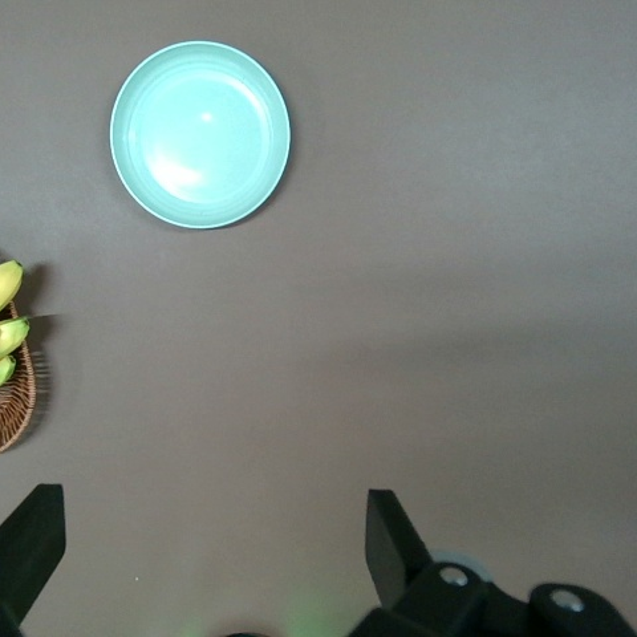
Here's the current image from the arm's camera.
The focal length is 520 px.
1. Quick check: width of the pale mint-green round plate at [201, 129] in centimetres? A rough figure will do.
20 cm.
